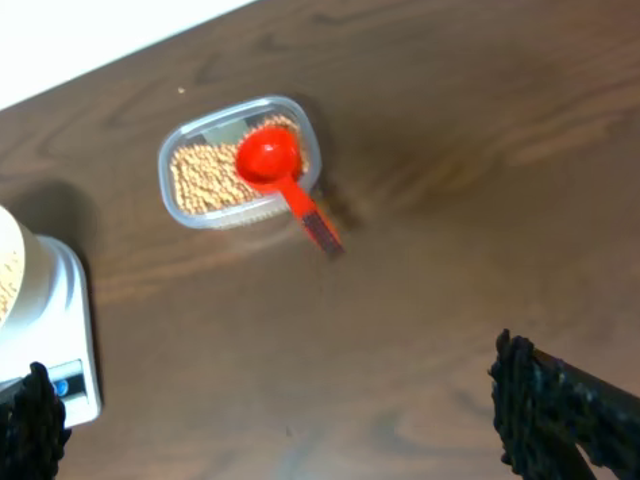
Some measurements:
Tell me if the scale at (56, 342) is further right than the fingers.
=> No
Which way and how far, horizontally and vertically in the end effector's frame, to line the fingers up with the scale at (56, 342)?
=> Left: 22.2 centimetres / down: 23.0 centimetres
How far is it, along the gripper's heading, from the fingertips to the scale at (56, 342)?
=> Around 30.5 centimetres
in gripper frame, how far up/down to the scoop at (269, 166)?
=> Down: 5.0 centimetres
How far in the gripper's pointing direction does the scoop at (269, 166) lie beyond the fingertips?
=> Around 35.7 centimetres
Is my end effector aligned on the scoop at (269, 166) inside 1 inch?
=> No
